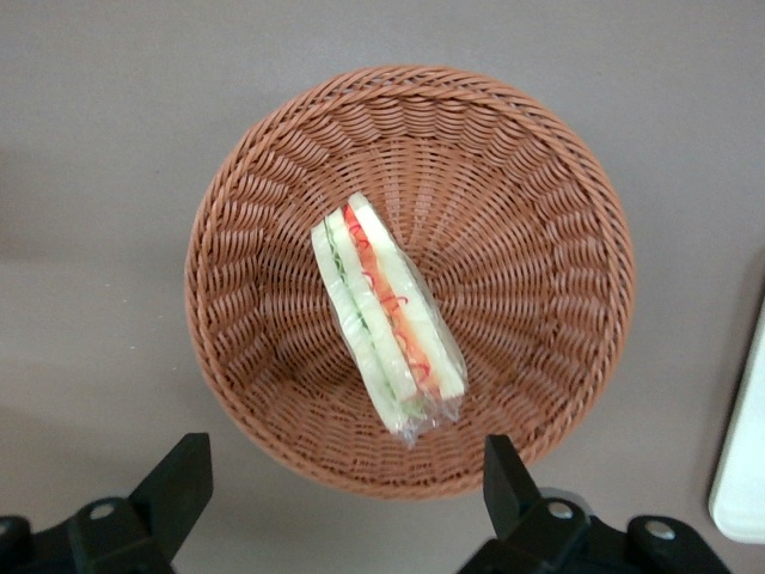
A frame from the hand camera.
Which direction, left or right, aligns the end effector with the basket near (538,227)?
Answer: right
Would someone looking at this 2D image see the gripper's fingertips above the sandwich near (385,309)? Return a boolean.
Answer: False
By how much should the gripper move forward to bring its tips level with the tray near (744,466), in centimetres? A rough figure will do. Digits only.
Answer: 21
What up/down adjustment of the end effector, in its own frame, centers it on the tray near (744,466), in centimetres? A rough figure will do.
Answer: 13 down
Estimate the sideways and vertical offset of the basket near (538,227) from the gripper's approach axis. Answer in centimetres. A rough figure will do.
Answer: 12 to the right and 7 up
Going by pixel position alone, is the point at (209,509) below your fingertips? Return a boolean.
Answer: True
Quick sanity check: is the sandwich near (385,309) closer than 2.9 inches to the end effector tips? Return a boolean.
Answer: False
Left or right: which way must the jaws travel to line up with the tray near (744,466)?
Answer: right
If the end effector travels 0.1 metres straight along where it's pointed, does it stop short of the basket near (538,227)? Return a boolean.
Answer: True
